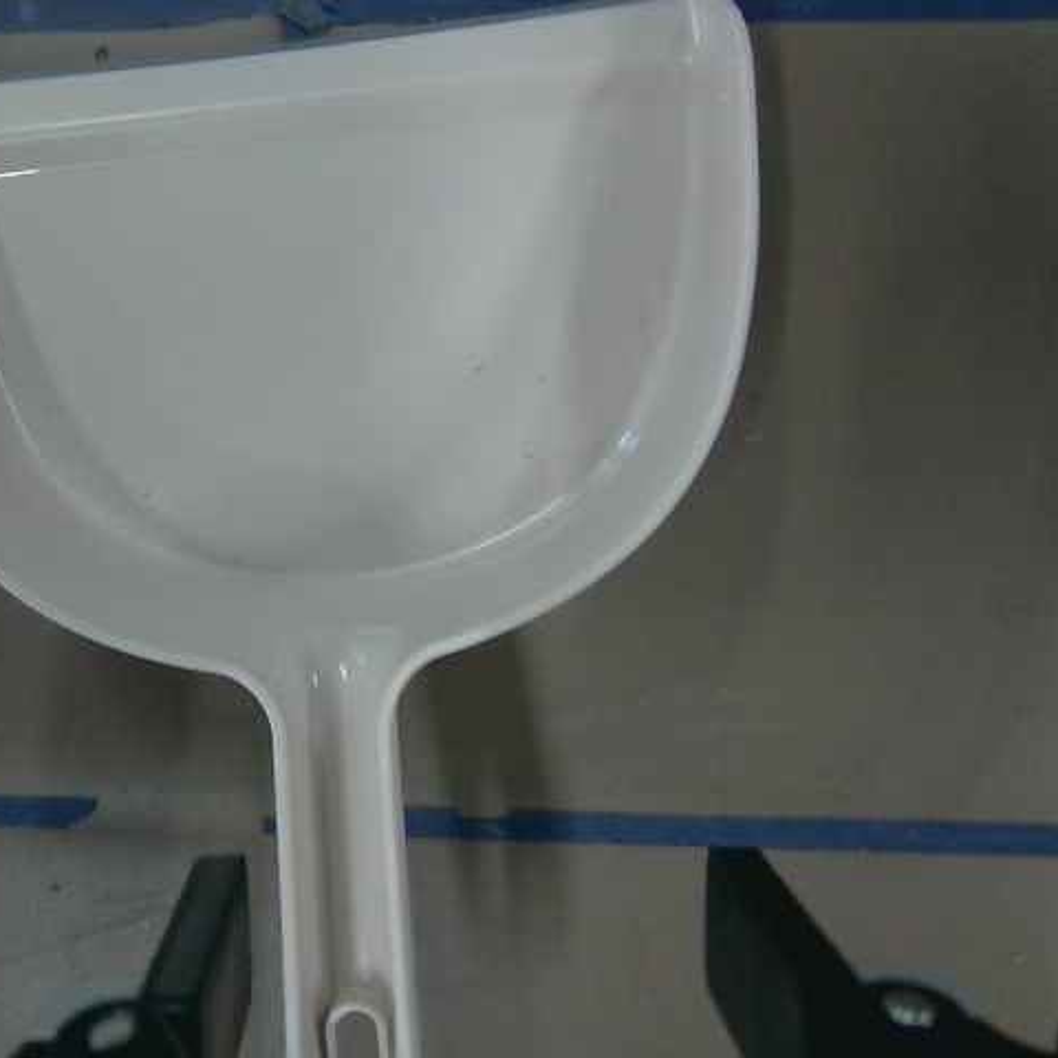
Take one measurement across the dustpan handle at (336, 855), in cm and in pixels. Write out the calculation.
Physical size ≈ 2.9 cm
Endpoints: (280, 857), (403, 853)
Size in the image = √((403 − 280)² + (857 − 853)²) = 123 px
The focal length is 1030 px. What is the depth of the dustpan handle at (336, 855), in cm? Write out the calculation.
Depth = focal length × physical size ÷ size in the image = 1030 × 2.9 ÷ 123 = 24.3 cm
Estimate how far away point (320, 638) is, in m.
0.253
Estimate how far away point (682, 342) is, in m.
0.289
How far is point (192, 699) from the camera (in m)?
0.318
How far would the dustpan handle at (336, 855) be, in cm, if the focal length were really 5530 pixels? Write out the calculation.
Depth = focal length × physical size ÷ size in the image = 5530 × 2.9 ÷ 123 = 130.4 cm
